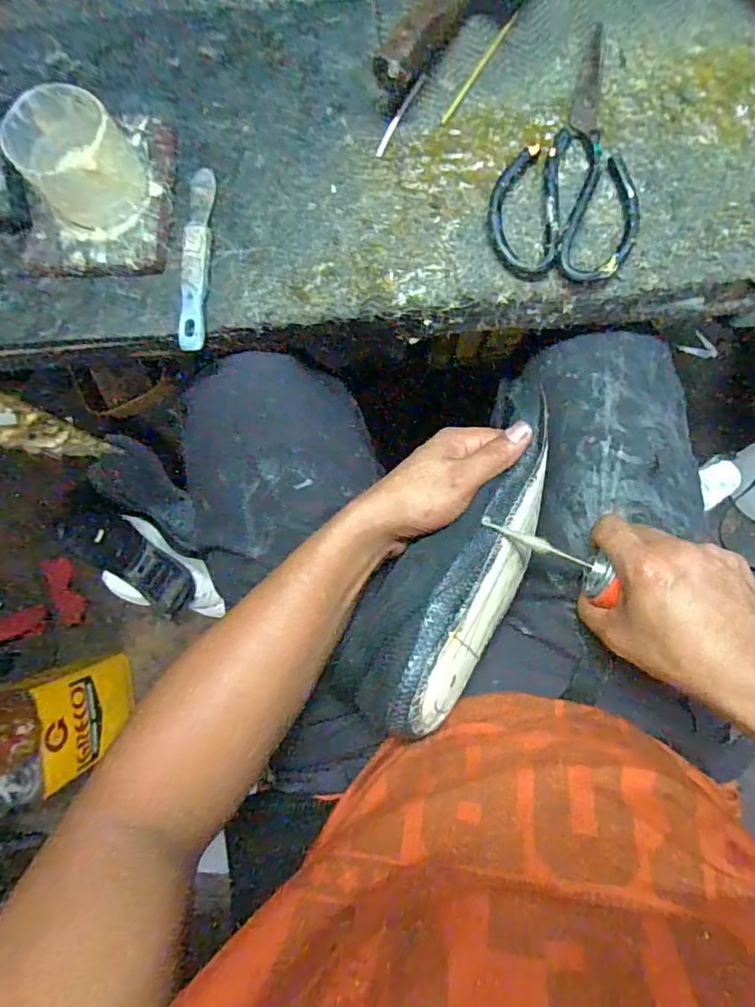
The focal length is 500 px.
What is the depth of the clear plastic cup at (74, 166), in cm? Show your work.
Edge pixels: (22, 93), (128, 223)
Real size parallel to the image plane ≈ 11.3 cm
Apparent size = √((128 - 22)² + (223 - 93)²) = 168 px
Distance from the camera = focal length · real size / apparent size = 500 · 11.3 / 168 = 33.6 cm
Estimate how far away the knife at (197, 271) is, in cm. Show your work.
Edge pixels: (203, 168), (189, 352)
Real size parallel to the image plane ≈ 13.2 cm
Apparent size = √((203 - 189)² + (352 - 168)²) = 185 px
Distance from the camera = focal length · real size / apparent size = 500 · 13.2 / 185 = 35.7 cm
